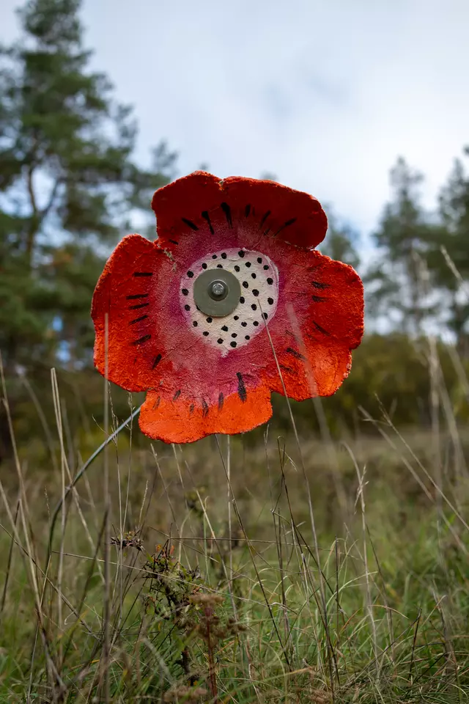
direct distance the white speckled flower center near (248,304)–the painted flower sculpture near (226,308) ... 17 mm
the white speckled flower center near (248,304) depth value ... 555 mm
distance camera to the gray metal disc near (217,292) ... 546 mm
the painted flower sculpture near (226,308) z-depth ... 550 mm
